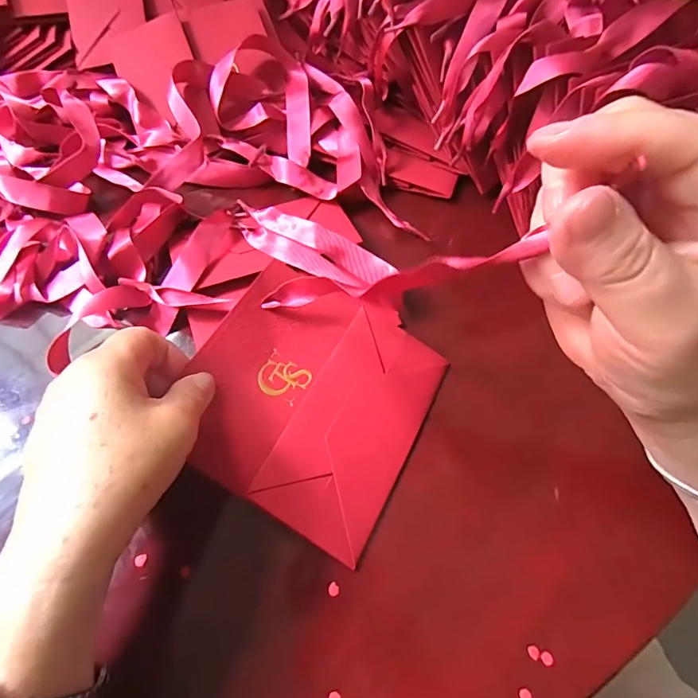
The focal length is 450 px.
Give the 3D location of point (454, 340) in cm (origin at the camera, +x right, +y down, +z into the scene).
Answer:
(7.3, -0.7, 32.1)

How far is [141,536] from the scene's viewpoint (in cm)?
24.6

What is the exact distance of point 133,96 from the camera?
35.5cm

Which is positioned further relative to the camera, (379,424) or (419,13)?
(419,13)

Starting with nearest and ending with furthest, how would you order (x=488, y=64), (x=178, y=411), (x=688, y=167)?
(x=688, y=167), (x=178, y=411), (x=488, y=64)

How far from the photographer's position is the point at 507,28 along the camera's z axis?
0.313 meters

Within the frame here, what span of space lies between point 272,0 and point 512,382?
1.439ft

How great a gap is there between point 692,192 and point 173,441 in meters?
0.203

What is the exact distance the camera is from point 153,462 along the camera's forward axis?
0.601ft

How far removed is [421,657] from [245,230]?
28.4 cm

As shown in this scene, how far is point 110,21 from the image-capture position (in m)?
0.375

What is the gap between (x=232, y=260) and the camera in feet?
1.043

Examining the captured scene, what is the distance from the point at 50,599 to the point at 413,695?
0.557ft

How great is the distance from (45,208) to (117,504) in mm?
275

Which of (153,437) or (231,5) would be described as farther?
(231,5)

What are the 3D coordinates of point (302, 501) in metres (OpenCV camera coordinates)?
(-0.026, 0.082, 0.246)

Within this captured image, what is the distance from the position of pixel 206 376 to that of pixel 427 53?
11.58 inches

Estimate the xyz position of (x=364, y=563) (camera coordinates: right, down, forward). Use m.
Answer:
(0.007, 0.115, 0.251)

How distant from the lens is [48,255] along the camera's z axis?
31.6 cm

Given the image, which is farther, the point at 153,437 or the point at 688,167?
the point at 153,437

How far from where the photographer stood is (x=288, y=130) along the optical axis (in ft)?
1.217

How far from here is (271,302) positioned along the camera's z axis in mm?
280

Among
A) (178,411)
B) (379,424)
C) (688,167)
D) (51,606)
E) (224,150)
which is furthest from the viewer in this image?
(224,150)
